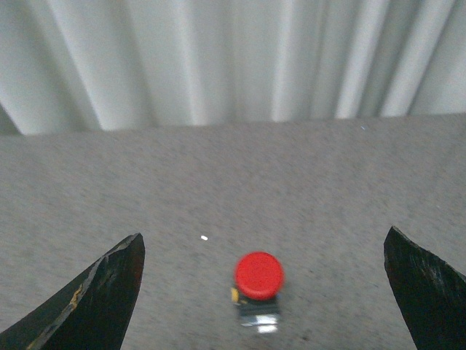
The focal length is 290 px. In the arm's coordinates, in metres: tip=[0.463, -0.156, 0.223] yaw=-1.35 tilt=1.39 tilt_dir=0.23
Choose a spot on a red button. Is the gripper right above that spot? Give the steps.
Red button: at (259, 275)
Going straight down, the gripper lands: below the image
Offset right in the image ≈ 0.010 m
Offset up in the image ≈ 0.057 m
Image right, in the arm's axes = (cos(yaw), sin(yaw)) = (cos(-1.35), sin(-1.35)) = (0.219, -0.976)
Image up, in the arm's axes = (-sin(yaw), cos(yaw)) = (0.976, 0.219)
Move = offset right × image right + offset up × image up = 0.010 × (0.219, -0.976) + 0.057 × (0.976, 0.219) = (0.058, 0.003) m
Target = tip + move = (0.463, -0.156) + (0.058, 0.003) = (0.521, -0.153) m
Distance to move = √(0.058² + 0.003²) = 0.058 m
Lined up (within 0.02 m)? 0.058 ≥ 0.02, so no
